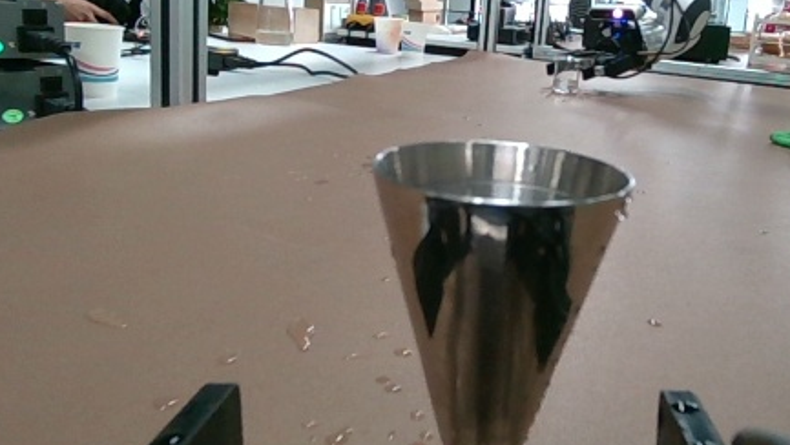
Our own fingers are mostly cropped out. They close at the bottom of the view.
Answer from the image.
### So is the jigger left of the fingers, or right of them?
Right.

